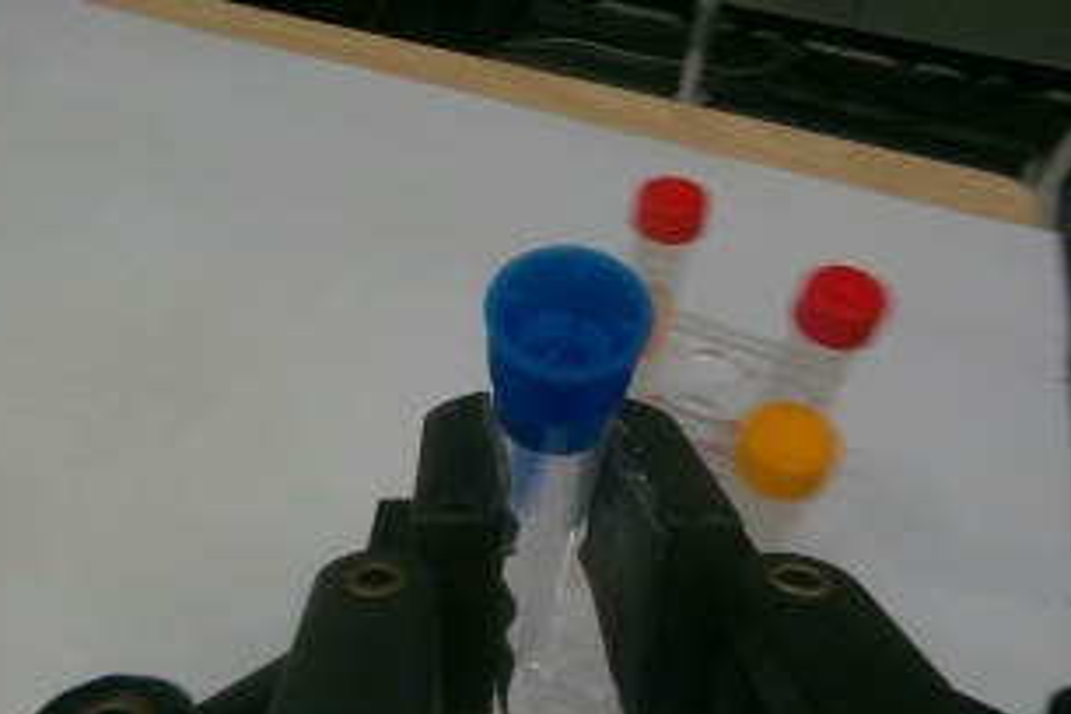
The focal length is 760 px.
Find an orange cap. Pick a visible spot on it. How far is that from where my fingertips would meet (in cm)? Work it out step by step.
Where the fingertips would meet: at (528, 463), depth: about 11.2 cm
Orange cap: at (785, 456), depth: about 15.9 cm
Ahead = object depth - fingertip depth = 15.9 - 11.2 = 4.7 cm
Right of the fingertips: about 5.8 cm
Down from the fingertips: about 0.1 cm
Distance = sqrt(ahead^2 + right^2 + down^2) = sqrt(4.7^2 + 5.8^2 + 0.1^2) = 7.5 cm
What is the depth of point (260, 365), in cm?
34.5
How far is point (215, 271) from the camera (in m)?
0.391
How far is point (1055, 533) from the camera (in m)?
0.289
